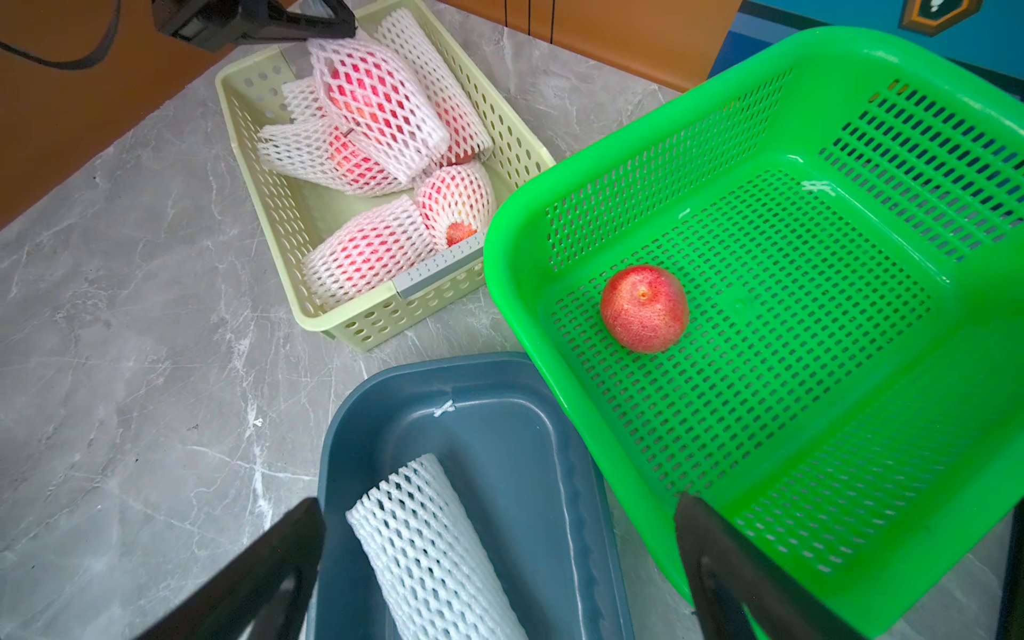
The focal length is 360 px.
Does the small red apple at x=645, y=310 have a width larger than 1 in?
Yes.
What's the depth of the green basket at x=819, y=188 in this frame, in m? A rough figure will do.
Estimated at 0.34 m.
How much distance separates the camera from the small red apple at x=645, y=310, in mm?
About 261 mm.
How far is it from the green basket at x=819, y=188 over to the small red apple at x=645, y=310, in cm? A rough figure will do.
~24 cm
